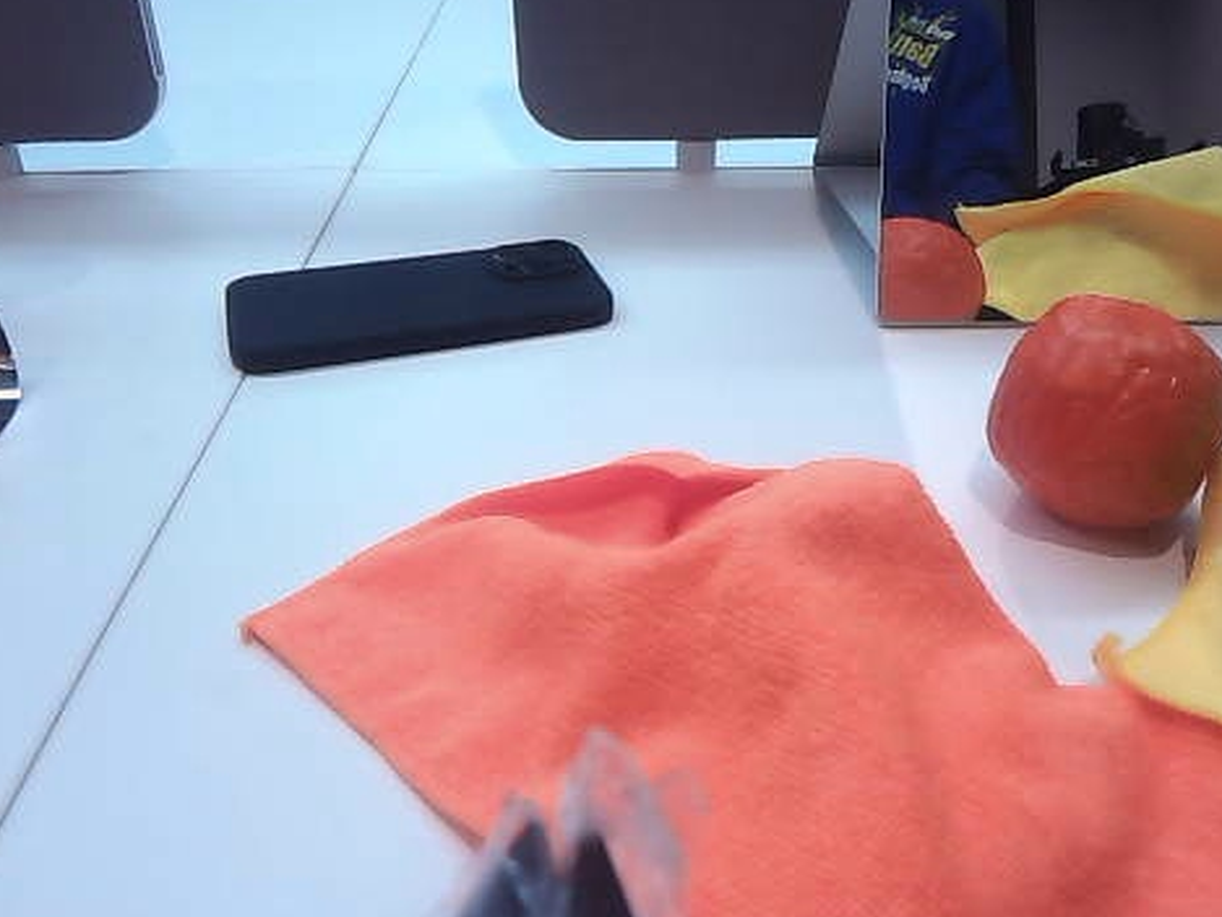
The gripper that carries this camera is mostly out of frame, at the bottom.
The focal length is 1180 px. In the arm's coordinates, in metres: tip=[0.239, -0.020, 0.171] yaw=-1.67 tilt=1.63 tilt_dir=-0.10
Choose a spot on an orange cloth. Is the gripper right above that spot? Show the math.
Orange cloth: at (947, 834)
Going straight down, the gripper lands: below the picture
Error right in the picture ≈ 0.061 m
Error up in the picture ≈ 0.108 m
Picture right, in the arm's axes = (cos(yaw), sin(yaw)) = (cos(-1.67), sin(-1.67)) = (-0.099, -0.995)
Picture up, in the arm's axes = (-sin(yaw), cos(yaw)) = (0.995, -0.099)
Move = error right × picture right + error up × picture up = 0.061 × (-0.099, -0.995) + 0.108 × (0.995, -0.099) = (0.101, -0.071) m
Goal = tip + move = (0.239, -0.020) + (0.101, -0.071) = (0.340, -0.091) m
Distance to move = √(0.101² + (-0.071)²) = 0.123 m
Lined up (within 0.02 m)? 0.123 ≥ 0.02, so no
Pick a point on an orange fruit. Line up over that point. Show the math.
Orange fruit: at (1113, 399)
Going straight down, the gripper lands: below the picture
Error right in the picture ≈ 0.134 m
Error up in the picture ≈ 0.246 m
Picture right, in the arm's axes = (cos(yaw), sin(yaw)) = (cos(-1.67), sin(-1.67)) = (-0.099, -0.995)
Picture up, in the arm's axes = (-sin(yaw), cos(yaw)) = (0.995, -0.099)
Move = error right × picture right + error up × picture up = 0.134 × (-0.099, -0.995) + 0.246 × (0.995, -0.099) = (0.232, -0.158) m
Goal = tip + move = (0.239, -0.020) + (0.232, -0.158) = (0.471, -0.178) m
Distance to move = √(0.232² + (-0.158)²) = 0.281 m
Lined up before moving (within 0.02 m)? 0.281 ≥ 0.02, so no
